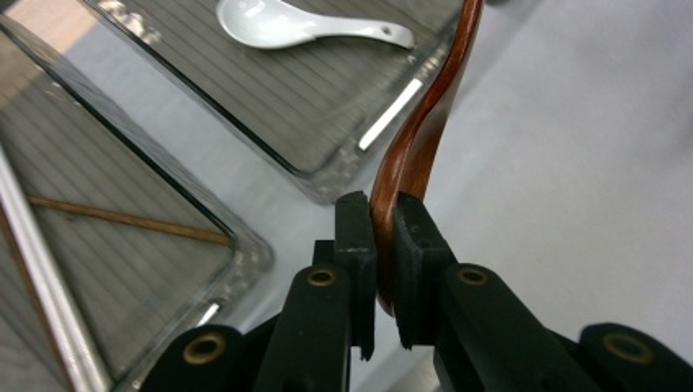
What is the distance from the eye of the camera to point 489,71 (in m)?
0.248

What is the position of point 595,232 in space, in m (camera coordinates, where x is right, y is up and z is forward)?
(0.156, -0.023, 0.220)

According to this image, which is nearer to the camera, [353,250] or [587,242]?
[353,250]

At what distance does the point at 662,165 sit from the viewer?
0.744 ft

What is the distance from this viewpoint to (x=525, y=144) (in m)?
0.236

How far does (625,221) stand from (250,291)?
0.240 m

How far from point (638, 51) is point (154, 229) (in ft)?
1.151

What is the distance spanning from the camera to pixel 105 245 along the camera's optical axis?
237 mm

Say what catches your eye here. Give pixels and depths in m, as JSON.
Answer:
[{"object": "white ceramic spoon", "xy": [306, 26], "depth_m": 0.247}, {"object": "brown wooden spoon", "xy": [425, 123], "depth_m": 0.098}]

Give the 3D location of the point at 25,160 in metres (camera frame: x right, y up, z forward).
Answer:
(-0.233, 0.026, 0.255)

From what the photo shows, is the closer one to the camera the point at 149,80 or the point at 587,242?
the point at 587,242

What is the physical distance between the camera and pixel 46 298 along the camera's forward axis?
22.1cm

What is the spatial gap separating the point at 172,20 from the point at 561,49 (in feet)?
0.949

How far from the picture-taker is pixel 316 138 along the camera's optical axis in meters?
0.244

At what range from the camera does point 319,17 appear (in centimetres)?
24.7

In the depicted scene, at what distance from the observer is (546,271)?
0.218m

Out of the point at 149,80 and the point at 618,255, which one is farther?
the point at 149,80

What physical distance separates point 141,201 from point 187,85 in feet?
0.295
